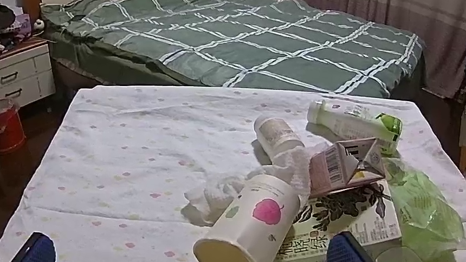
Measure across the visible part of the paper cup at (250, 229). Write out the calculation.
Actual span ≈ 5.3 cm
Endpoints: (226, 209), (276, 252)
Span in pixels = √((276 - 226)² + (252 - 209)²) = 66 px
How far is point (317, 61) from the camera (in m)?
1.257
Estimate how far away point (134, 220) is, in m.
0.354
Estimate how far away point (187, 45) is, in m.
1.460
